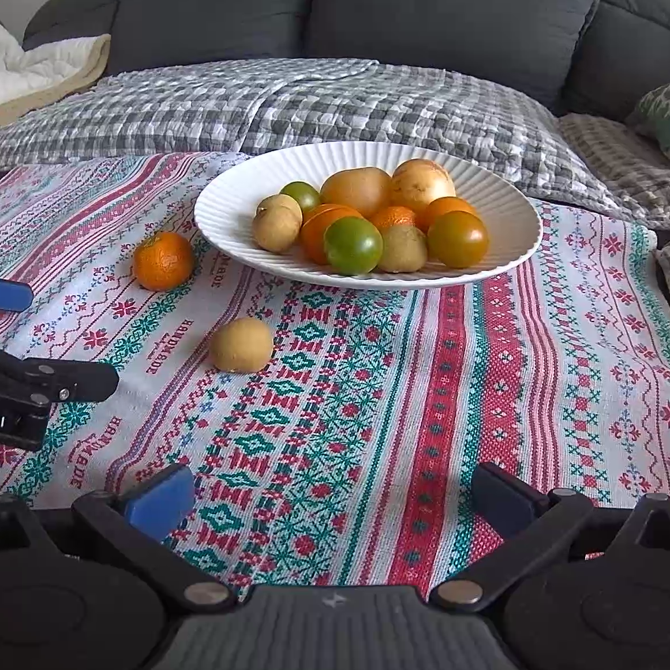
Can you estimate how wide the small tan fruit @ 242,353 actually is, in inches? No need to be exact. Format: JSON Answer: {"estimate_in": 1}
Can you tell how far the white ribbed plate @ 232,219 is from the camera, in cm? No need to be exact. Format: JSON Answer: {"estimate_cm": 25}
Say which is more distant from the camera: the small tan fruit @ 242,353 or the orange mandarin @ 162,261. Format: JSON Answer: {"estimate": "orange mandarin"}
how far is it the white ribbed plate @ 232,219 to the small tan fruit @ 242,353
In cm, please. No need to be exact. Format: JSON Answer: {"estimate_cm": 11}
